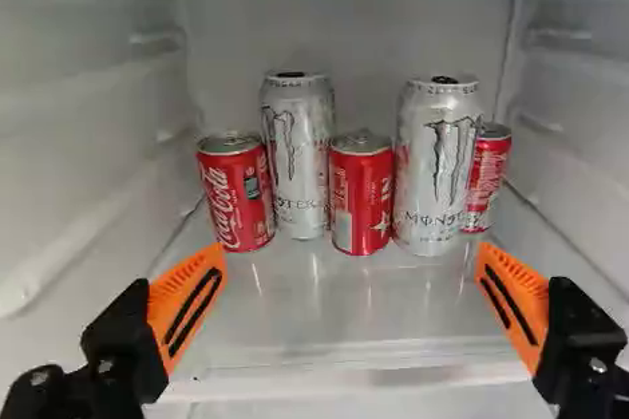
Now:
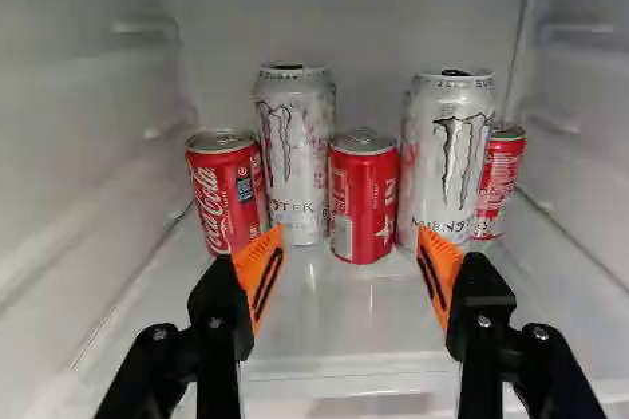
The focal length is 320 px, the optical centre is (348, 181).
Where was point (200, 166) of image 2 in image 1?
[211, 167]
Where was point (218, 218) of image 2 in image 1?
[228, 215]
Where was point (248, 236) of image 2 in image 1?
[255, 231]
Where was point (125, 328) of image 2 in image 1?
hidden
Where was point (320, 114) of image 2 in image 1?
[321, 117]
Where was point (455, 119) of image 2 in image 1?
[444, 123]
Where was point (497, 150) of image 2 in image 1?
[485, 149]
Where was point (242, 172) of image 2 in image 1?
[250, 171]
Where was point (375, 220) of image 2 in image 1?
[373, 215]
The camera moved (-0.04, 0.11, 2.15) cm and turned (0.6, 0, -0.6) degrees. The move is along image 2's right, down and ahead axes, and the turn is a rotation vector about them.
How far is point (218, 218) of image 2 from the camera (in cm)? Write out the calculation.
Same point in image 1: (228, 215)
Lens distortion: small
With the camera's turn undone = (228, 215) rotated by (-0.6, 0, 0.6) degrees = (227, 217)
Parallax in x = 227 − 218 = 9 px, too small to triangulate
Depth by eye ≈ 25.4 cm
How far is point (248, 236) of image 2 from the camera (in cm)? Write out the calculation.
Same point in image 1: (255, 231)
Lens distortion: small
With the camera's turn undone = (255, 231) rotated by (-0.6, 0, 0.6) degrees = (254, 233)
Parallax in x = 254 − 248 = 6 px, too small to triangulate
Depth by eye ≈ 26.8 cm
